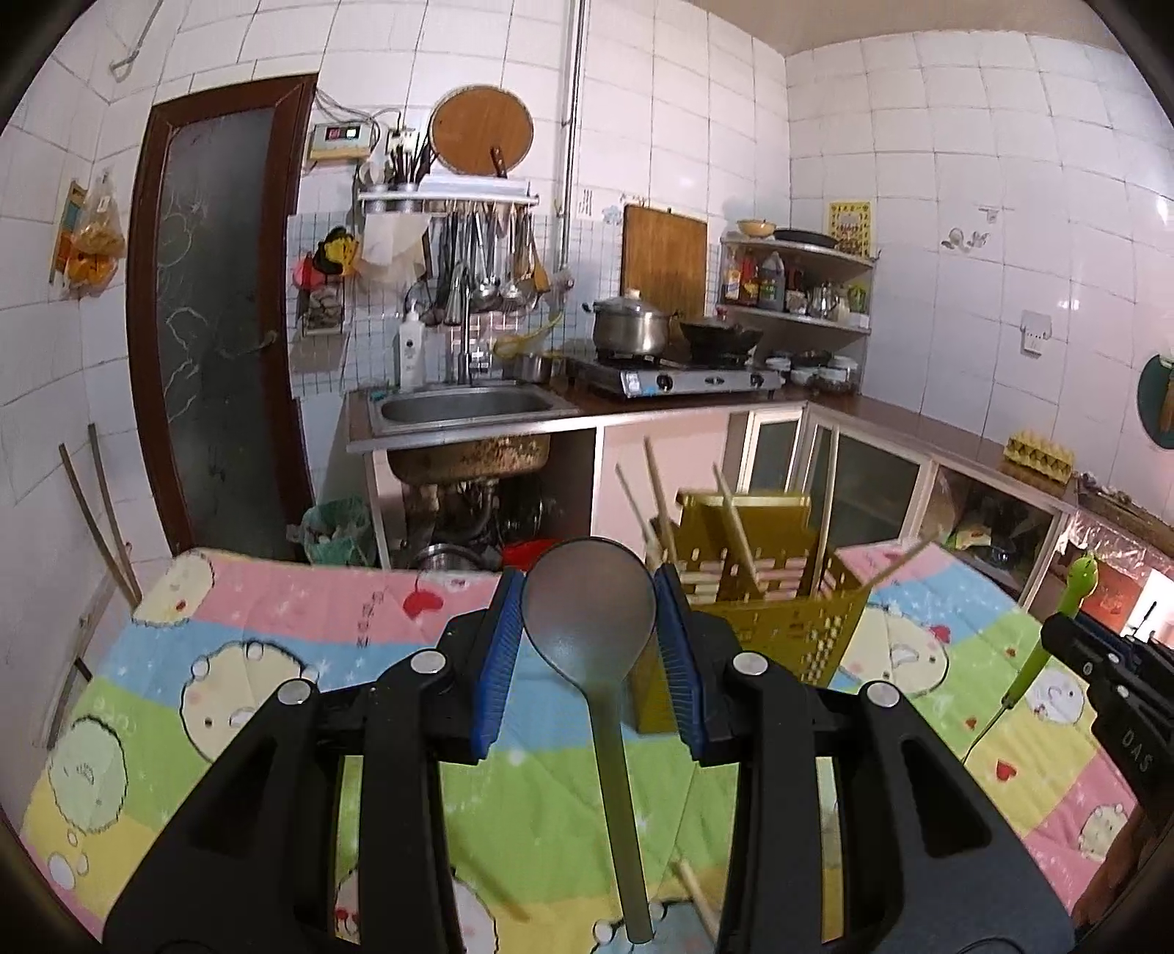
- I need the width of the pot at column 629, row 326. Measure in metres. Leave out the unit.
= 0.247
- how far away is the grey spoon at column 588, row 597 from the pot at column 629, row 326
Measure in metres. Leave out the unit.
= 1.312
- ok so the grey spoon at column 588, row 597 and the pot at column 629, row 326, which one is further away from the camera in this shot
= pot
